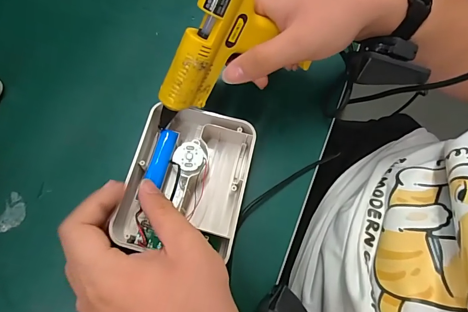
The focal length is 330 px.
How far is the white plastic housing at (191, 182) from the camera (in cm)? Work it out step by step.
Edges: (162, 103), (127, 250)
True size ~ 13.4 cm
Size in the image = sqrt((162 - 127)**2 + (250 - 103)**2) = 151 px
Distance = focal length * true size / size in the image = 330 * 13.4 / 151 = 29.3 cm
